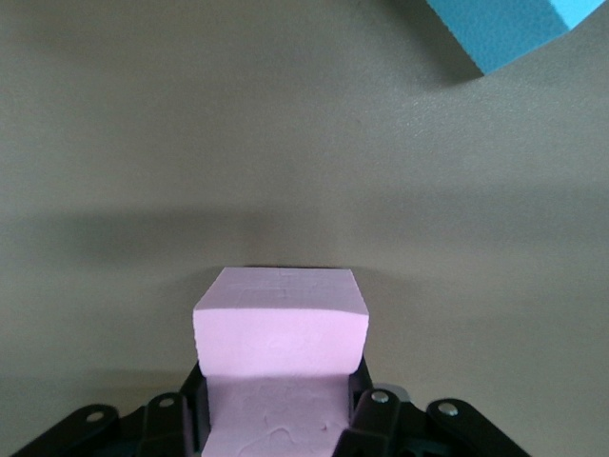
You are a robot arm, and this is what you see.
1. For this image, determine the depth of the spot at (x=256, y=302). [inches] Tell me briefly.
Roughly 5.0 inches.
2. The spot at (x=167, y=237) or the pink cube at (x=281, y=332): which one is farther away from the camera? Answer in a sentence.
My answer is the spot at (x=167, y=237).
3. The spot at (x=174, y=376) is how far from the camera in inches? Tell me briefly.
Around 8.1 inches.
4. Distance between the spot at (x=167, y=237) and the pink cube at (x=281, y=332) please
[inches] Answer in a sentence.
I'd say 3.9 inches.
